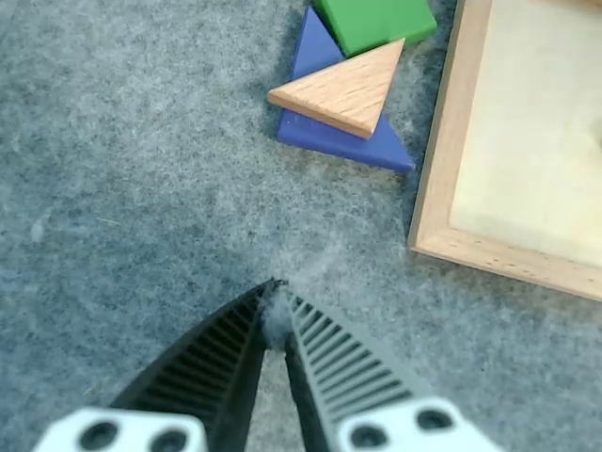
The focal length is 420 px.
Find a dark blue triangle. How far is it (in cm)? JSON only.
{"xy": [324, 132], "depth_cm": 13.7}
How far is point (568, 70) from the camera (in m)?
0.157
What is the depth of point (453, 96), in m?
0.145
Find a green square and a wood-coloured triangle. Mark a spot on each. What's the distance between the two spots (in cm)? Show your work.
Green square: pixel (372, 19), depth ≈ 14.5 cm
Wood-coloured triangle: pixel (348, 89), depth ≈ 13.2 cm
Offset across the image ≈ 3.0 cm
Depth offset = 14.5 - 13.2 = 1.3 cm
Distance = √(offset across the image² + depth offset²) = √(3.0² + 1.3²) = 3.3 cm
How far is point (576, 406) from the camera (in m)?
0.142
